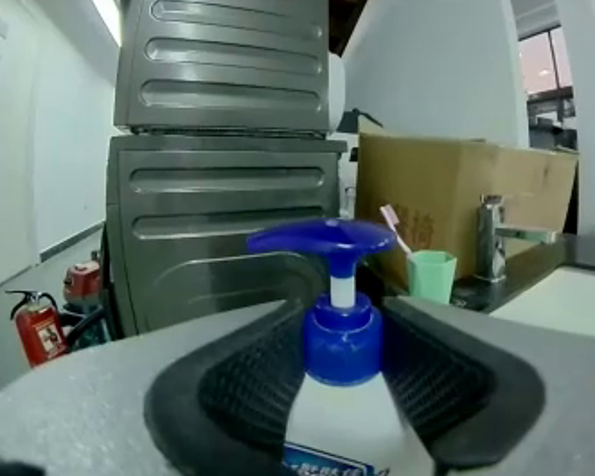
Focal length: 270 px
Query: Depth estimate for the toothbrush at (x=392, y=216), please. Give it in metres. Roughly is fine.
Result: 0.40 metres
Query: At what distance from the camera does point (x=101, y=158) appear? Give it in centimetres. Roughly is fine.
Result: 322 centimetres
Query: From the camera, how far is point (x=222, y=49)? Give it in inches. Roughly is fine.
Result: 19 inches
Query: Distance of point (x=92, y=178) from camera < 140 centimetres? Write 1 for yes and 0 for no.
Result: 0
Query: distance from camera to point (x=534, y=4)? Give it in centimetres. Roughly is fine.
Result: 209 centimetres
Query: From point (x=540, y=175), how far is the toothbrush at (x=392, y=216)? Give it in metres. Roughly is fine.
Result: 0.48 metres
